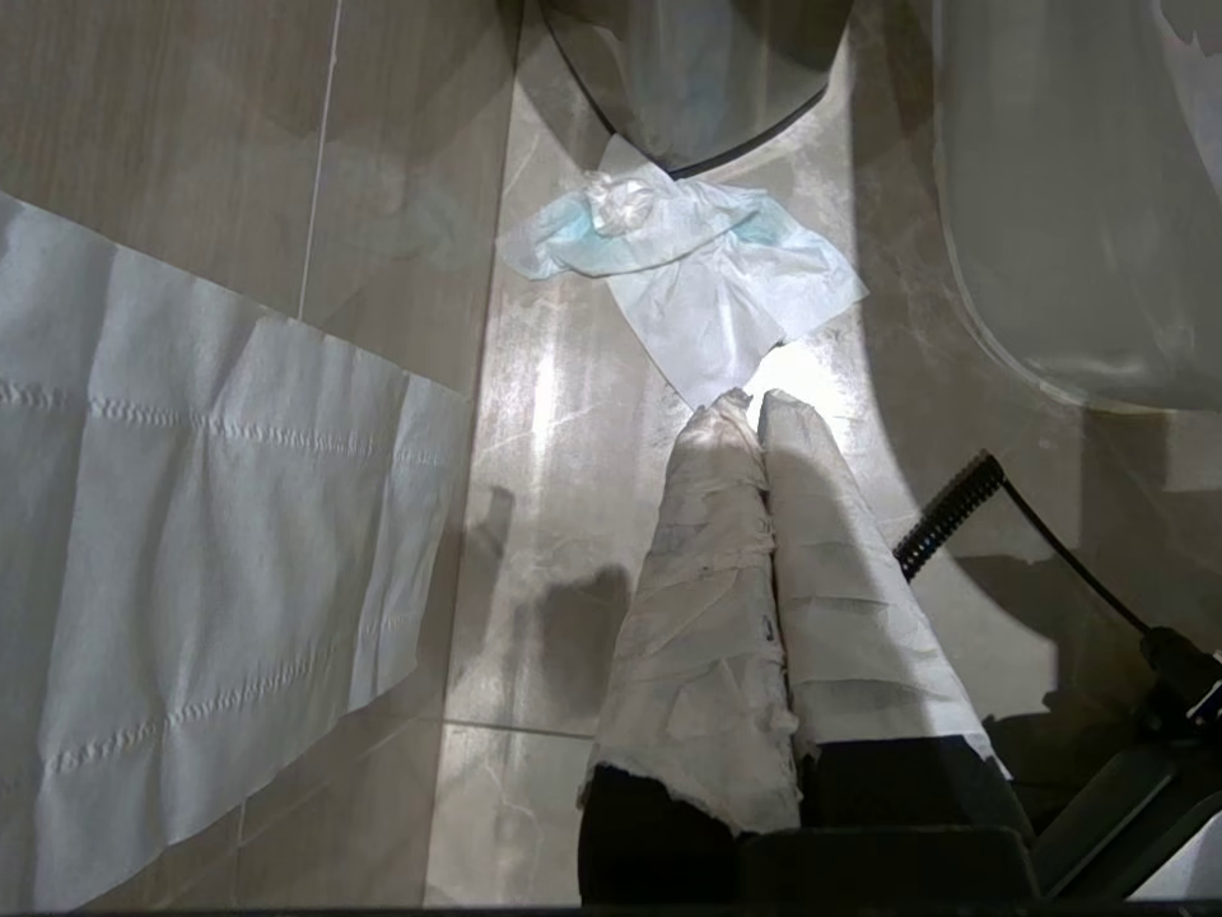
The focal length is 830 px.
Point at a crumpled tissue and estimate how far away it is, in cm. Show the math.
Location: (685, 273)
Edges: (581, 185), (783, 341)
Apparent size = √((783 - 581)² + (341 - 185)²) = 255 px
Actual size ≈ 19.8 cm
Distance from the camera = focal length × actual size / apparent size = 830 × 19.8 / 255 = 64.4 cm
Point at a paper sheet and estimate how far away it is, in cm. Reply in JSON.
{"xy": [112, 510], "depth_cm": 13.0}
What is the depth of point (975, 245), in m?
0.627
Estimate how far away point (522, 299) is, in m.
0.648
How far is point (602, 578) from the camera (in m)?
0.623
